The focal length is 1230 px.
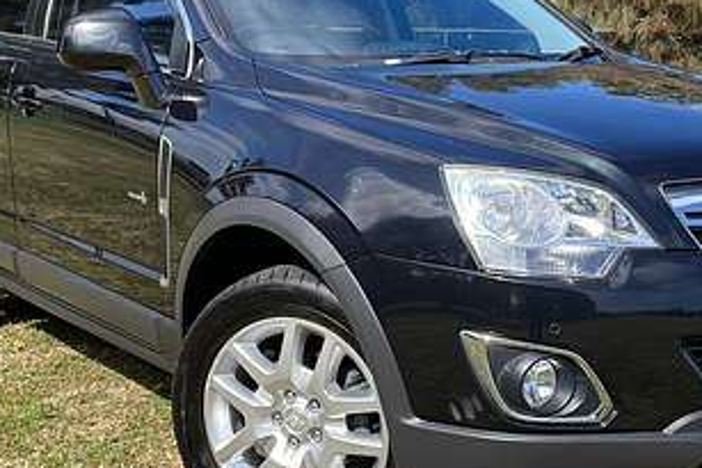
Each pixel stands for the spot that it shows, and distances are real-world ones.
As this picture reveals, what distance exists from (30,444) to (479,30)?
6.61 feet

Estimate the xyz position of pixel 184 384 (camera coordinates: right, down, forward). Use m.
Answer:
(-0.46, 0.41, 3.41)

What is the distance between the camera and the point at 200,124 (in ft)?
11.3

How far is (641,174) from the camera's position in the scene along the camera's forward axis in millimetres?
2818

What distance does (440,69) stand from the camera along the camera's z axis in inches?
140

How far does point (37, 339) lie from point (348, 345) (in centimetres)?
256

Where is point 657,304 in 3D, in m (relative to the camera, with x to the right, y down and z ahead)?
(0.68, 0.16, 2.73)

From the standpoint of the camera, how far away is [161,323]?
3681 millimetres

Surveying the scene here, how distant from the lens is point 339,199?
2.98m

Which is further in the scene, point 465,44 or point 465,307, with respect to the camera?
point 465,44

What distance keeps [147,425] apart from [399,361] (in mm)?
1603

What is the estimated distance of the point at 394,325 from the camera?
2.87 m

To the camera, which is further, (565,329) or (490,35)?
(490,35)

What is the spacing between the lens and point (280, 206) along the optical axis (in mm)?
3115

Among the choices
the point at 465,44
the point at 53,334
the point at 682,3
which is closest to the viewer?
the point at 465,44

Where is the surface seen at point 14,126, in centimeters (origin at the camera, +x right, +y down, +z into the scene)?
(-119, -38, 442)

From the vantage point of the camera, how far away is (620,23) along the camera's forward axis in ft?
103

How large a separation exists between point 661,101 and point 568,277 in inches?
34.5

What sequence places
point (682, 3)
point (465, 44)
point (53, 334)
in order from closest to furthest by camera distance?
1. point (465, 44)
2. point (53, 334)
3. point (682, 3)

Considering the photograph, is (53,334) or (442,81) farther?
(53,334)

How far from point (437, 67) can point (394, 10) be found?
527mm

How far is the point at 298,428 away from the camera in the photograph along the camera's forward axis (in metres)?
3.23

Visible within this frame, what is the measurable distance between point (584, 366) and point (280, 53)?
136cm
